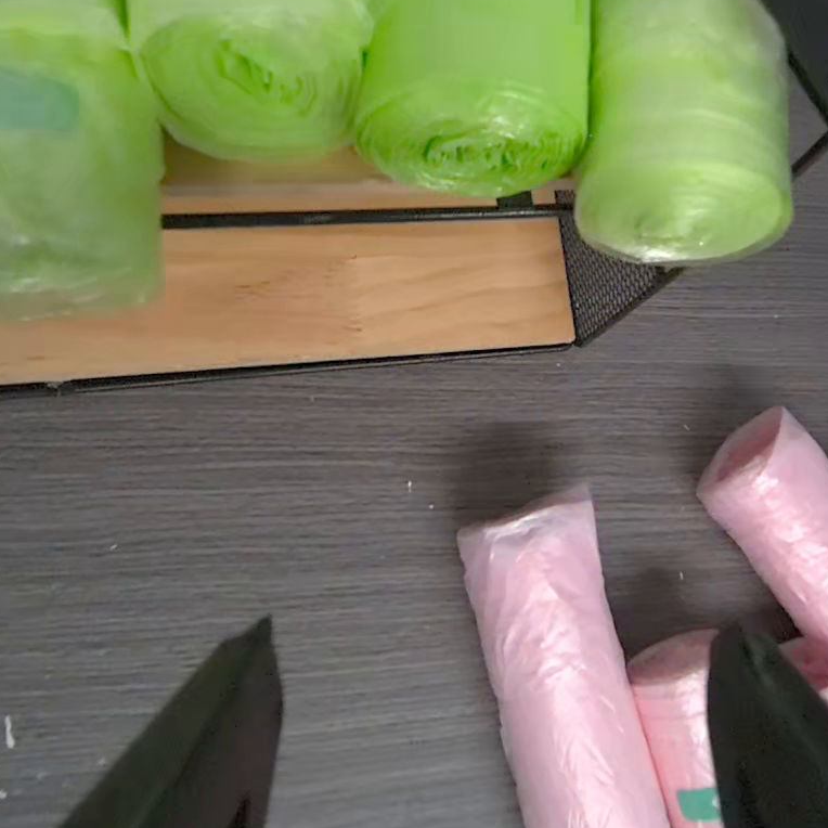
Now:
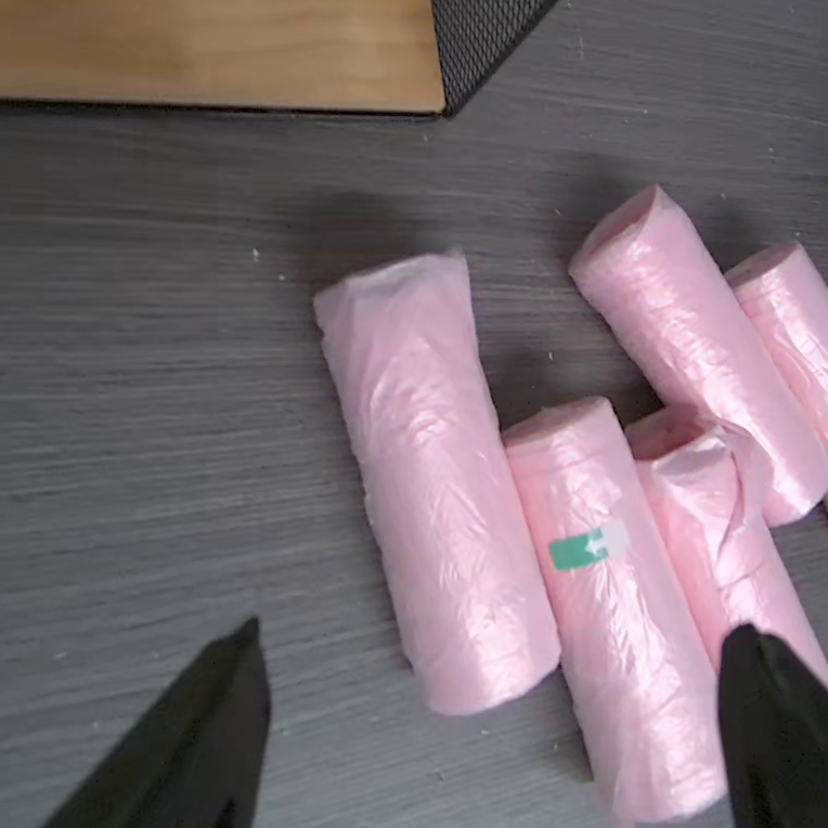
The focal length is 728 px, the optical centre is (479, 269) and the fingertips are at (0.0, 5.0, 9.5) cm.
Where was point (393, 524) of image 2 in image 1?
[526, 762]
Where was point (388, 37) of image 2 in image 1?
[525, 281]
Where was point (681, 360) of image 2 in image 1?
[814, 595]
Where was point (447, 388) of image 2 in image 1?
[573, 636]
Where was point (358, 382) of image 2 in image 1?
[493, 624]
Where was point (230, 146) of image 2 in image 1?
[390, 389]
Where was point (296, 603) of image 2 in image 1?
[440, 821]
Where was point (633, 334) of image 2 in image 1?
[764, 563]
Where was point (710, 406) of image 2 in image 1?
out of view
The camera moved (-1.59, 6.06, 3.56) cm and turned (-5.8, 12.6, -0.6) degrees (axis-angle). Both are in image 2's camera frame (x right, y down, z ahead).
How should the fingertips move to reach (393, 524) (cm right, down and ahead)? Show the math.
Same point in image 1: (526, 762)
Lens distortion: small, but non-square pixels can throw off triangulation
Depth ≈ 23.9 cm
Right of the camera ≈ -2.8 cm
Down from the camera ≈ 7.8 cm
Offset = (right, down, depth) - fingertips = (-2.8, 7.8, 23.9) - (0.0, 5.0, 9.5) = (-2.8, 2.8, 14.4) cm
Would closing now pinch that exact spot? no
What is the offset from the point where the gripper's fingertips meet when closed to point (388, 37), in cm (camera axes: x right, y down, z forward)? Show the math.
Same point in image 1: (525, 281)
Lens distortion: small, but non-square pixels can throw off triangulation
Depth ≈ 30.1 cm
Right of the camera ≈ -3.8 cm
Down from the camera ≈ -9.0 cm
Offset = (right, down, depth) - fingertips = (-3.8, -9.0, 30.1) - (0.0, 5.0, 9.5) = (-3.8, -14.0, 20.6) cm
Would closing now pinch that exact spot? no
